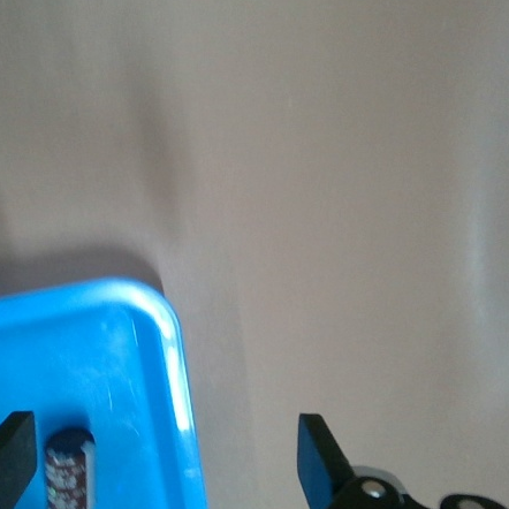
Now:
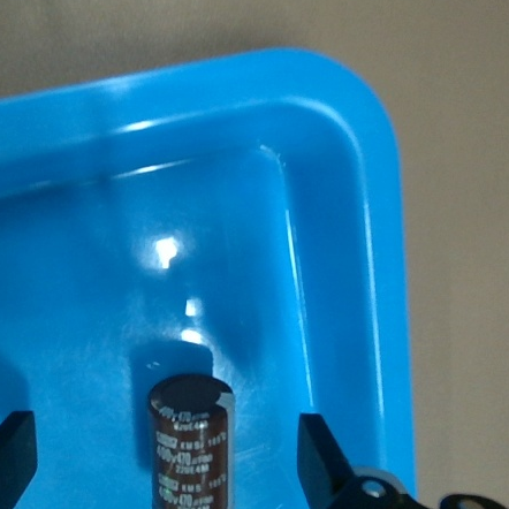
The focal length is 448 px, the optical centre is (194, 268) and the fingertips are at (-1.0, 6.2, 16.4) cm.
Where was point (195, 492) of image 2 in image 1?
[66, 499]
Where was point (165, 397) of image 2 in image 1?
[53, 443]
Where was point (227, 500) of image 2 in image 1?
[87, 504]
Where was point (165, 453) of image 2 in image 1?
[50, 476]
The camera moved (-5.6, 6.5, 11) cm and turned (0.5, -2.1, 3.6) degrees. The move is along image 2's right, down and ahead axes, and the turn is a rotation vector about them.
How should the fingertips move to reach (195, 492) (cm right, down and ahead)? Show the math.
Same point in image 1: (66, 499)
Lens distortion: small
Corrected for the turn = (66, 499) rotated by (-0.5, 2.1, -3.6) degrees = (98, 509)
Disparity in x = 98 − 195 = -97 px
Pixels from centre = 98 − 194 = -96 px
Depth = (focal length × move right − pixels from centre × move ahead) / disparity = (448 × (-5.6) − (-96) × 11) / (-97) = (-2508.8 − (-1056)) / (-97) = -1452.8 / (-97) = 15.0 cm
Right of the camera = (x − centre x) × depth / focal length = (195 − 194) × 15.0 / 448 = 0.0 cm
Down from the camera = (y − centre y) × depth / focal length = (492 − 268) × 15.0 / 448 = 7.5 cm
From the fingertips = (right, down, depth) − fingertips = (0.0, 7.5, 15.0) − (-1.0, 6.2, 16.4) = (1.0, 1.3, -1.4) cm
Would closing now pinch that exact spot? maybe
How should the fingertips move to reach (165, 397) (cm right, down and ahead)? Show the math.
Same point in image 1: (53, 443)
Lens distortion: small
Corrected for the turn = (53, 443) rotated by (-0.5, 2.1, -3.6) degrees = (82, 454)
Disparity in x = 82 − 165 = -83 px
Pixels from centre = 82 − 194 = -112 px
Depth = (focal length × move right − pixels from centre × move ahead) / disparity = (448 × (-5.6) − (-112) × 11) / (-83) = (-2508.8 − (-1232)) / (-83) = -1276.8 / (-83) = 15.4 cm
Right of the camera = (x − centre x) × depth / focal length = (165 − 194) × 15.4 / 448 = -1.0 cm
Down from the camera = (y − centre y) × depth / focal length = (397 − 268) × 15.4 / 448 = 4.4 cm
From the fingertips = (right, down, depth) − fingertips = (-1.0, 4.4, 15.4) − (-1.0, 6.2, 16.4) = (0.0, -1.8, -1.0) cm
Would closing now pinch that exact spot? no
